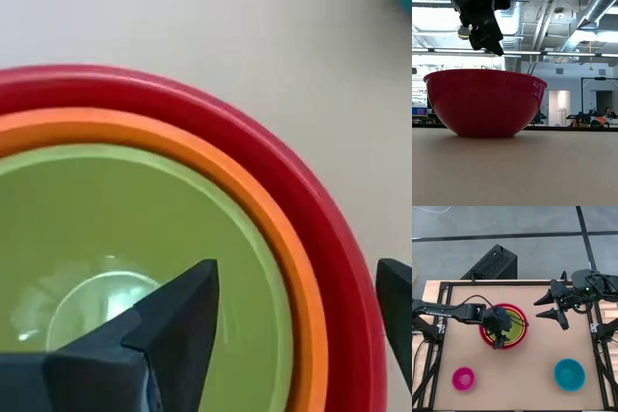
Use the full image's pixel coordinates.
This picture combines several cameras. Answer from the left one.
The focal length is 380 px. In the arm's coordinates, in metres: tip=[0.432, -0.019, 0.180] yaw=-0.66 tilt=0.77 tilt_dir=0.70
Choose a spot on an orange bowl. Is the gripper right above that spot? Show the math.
Orange bowl: pixel (272, 209)
Going straight down, the gripper lands at: (251, 316)
Offset right in the image ≈ 0.005 m
Offset up in the image ≈ 0.046 m
Image right, in the arm's axes = (cos(yaw), sin(yaw)) = (cos(-0.66), sin(-0.66)) = (0.790, -0.613)
Image up, in the arm's axes = (-sin(yaw), cos(yaw)) = (0.613, 0.790)
Move = offset right · image right + offset up · image up = 0.005 · (0.790, -0.613) + 0.046 · (0.613, 0.790) = (0.032, 0.033) m
New position = tip + move = (0.432, -0.019) + (0.032, 0.033) = (0.464, 0.014) m
Length of the move = √(0.032² + 0.033²) = 0.046 m
Lined up (within 0.02 m)? 0.046 ≥ 0.02, so no
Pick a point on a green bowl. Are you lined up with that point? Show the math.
Green bowl: pixel (63, 232)
Going straight down, the gripper lands at: (251, 316)
Offset right in the image ≈ -0.099 m
Offset up in the image ≈ 0.042 m
Image right, in the arm's axes = (cos(yaw), sin(yaw)) = (cos(-0.66), sin(-0.66)) = (0.790, -0.613)
Image up, in the arm's axes = (-sin(yaw), cos(yaw)) = (0.613, 0.790)
Move = offset right · image right + offset up · image up = -0.099 · (0.790, -0.613) + 0.042 · (0.613, 0.790) = (-0.052, 0.094) m
New position = tip + move = (0.432, -0.019) + (-0.052, 0.094) = (0.380, 0.075) m
Length of the move = √((-0.052)² + 0.094²) = 0.107 m
Lined up (within 0.02 m)? 0.107 ≥ 0.02, so no
